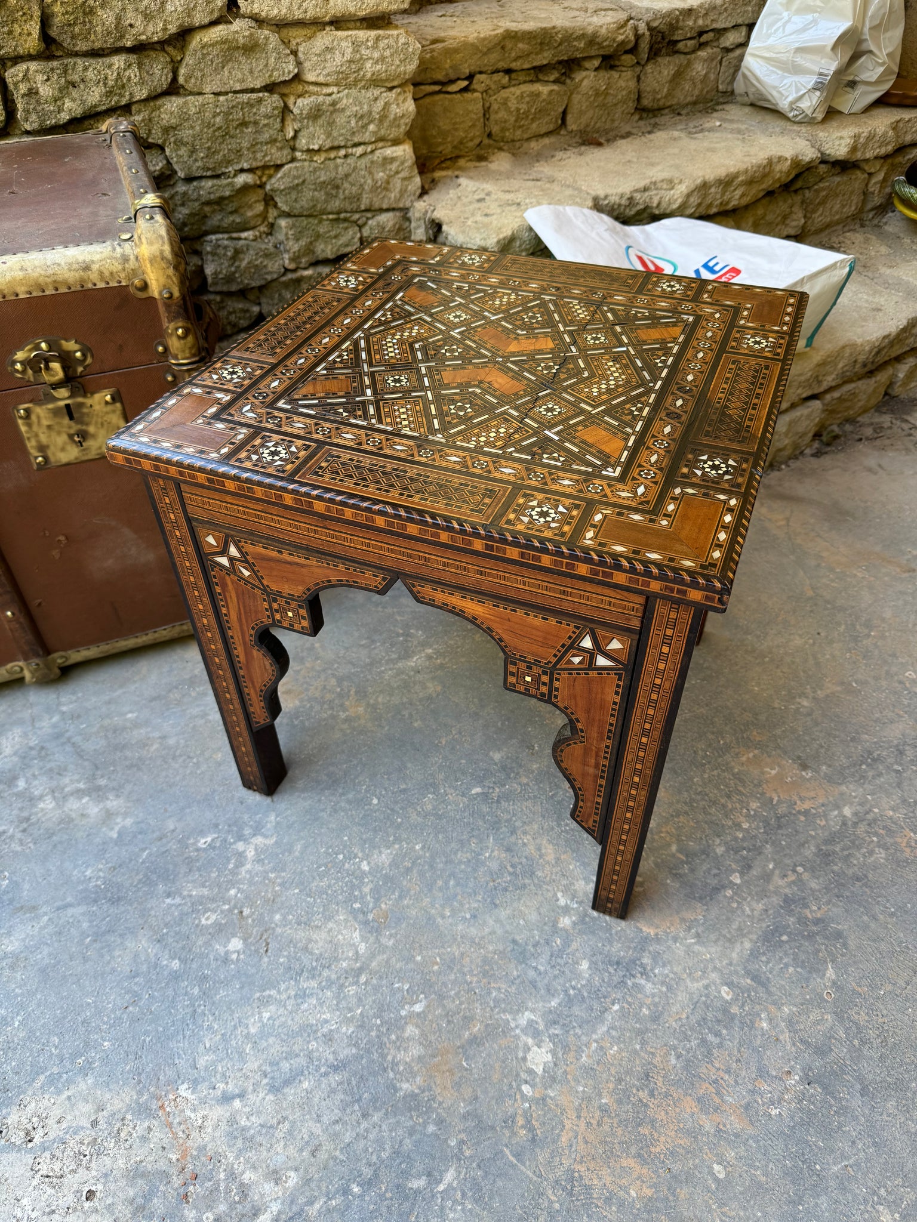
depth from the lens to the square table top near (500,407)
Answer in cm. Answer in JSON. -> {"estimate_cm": 91.0}
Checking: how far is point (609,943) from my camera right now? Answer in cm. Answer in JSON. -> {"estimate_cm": 99.7}
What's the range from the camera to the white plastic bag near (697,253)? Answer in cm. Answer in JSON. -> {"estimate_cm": 139.6}
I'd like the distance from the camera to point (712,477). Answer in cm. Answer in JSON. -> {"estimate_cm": 82.9}
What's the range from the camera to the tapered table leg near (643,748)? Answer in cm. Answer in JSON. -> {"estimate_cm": 87.0}
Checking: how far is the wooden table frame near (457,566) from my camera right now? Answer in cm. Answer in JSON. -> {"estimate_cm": 83.3}
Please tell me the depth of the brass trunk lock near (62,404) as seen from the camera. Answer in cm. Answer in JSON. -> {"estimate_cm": 106.7}
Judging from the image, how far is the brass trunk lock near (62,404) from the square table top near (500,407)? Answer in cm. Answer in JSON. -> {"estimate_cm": 45.0}
